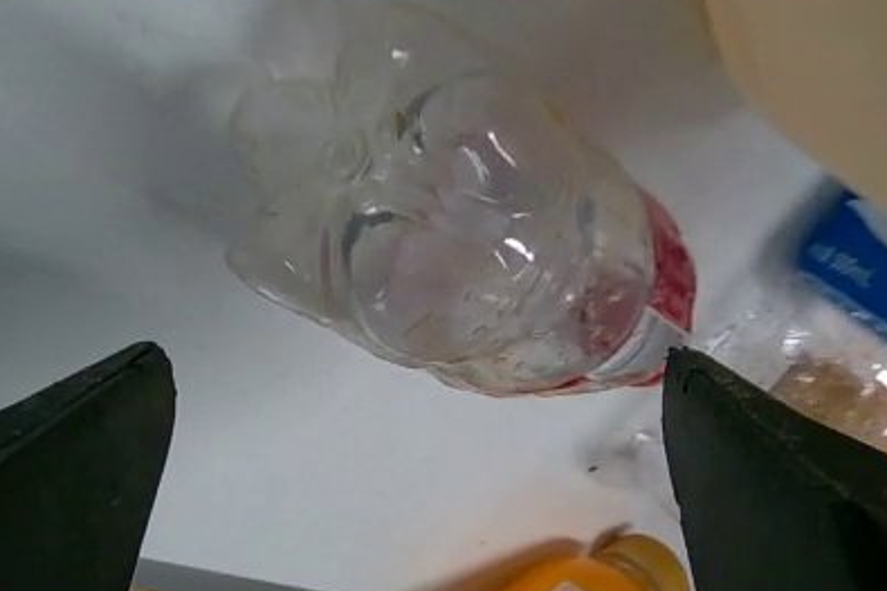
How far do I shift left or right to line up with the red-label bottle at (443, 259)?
right by 0.005 m
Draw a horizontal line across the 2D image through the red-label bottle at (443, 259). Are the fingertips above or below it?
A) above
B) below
B
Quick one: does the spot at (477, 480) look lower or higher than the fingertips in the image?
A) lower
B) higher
A
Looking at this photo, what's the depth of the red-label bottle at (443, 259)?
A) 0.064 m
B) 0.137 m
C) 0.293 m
B
